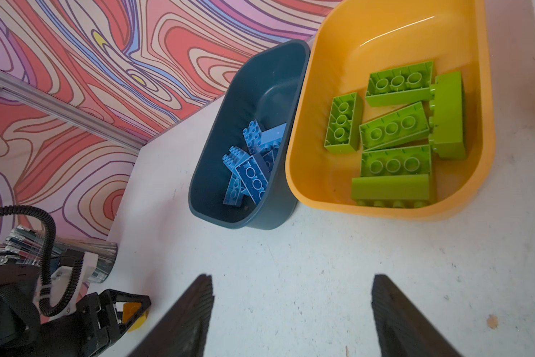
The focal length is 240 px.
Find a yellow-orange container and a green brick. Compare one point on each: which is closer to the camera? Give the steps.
Yellow-orange container: pixel (414, 18), depth: about 28.6 cm
Green brick: pixel (399, 86), depth: about 24.8 cm
Depths: 24.8 < 28.6
Answer: green brick
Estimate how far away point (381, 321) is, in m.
0.085
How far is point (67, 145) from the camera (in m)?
0.683
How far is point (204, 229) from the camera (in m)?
0.398
